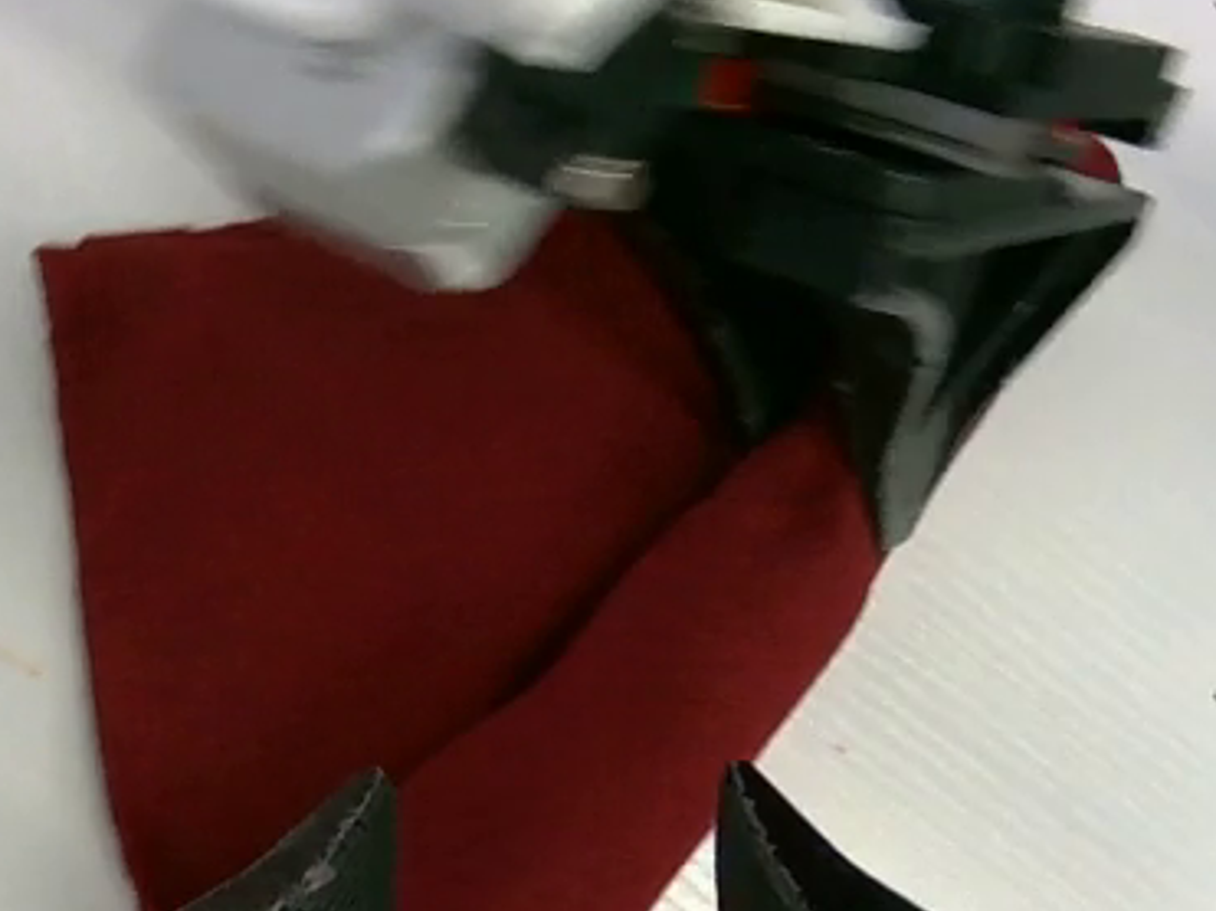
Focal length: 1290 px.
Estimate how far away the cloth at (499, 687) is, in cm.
24.4
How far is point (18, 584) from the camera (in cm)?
24.1
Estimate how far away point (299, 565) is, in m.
0.25
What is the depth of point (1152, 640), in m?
0.30
